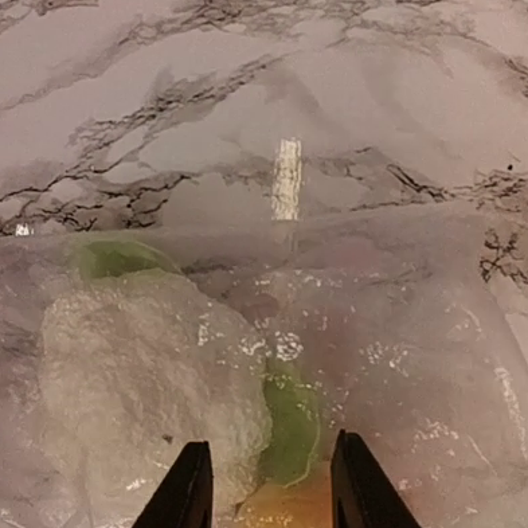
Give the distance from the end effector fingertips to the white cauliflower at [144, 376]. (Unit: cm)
About 7.7 centimetres
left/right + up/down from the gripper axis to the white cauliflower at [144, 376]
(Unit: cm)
Left by 4.4 centimetres, down by 3.1 centimetres
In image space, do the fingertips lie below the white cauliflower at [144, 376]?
Yes
